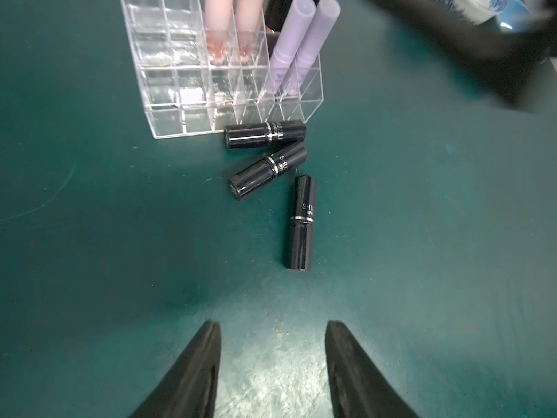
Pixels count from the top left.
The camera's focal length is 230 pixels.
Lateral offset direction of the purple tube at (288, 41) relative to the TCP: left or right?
right

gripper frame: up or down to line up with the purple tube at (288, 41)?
up

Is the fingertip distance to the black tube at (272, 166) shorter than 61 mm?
no

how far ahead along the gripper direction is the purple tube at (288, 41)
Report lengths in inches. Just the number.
5.4

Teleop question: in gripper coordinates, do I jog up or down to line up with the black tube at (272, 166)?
up

